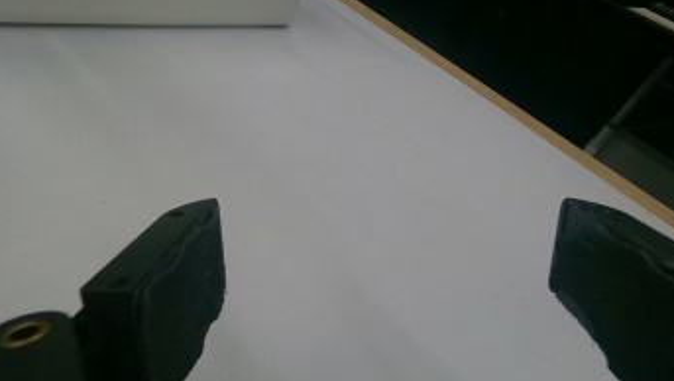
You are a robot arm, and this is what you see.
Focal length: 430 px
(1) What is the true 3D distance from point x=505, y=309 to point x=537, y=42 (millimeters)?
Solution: 1915 mm
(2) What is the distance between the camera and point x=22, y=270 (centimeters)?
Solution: 16.7 cm
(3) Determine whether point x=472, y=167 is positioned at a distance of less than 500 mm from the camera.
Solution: Yes
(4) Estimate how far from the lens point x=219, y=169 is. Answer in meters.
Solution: 0.245 m
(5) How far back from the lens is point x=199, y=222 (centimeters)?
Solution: 8.4 cm
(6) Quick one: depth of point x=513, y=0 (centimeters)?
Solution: 145.8 cm
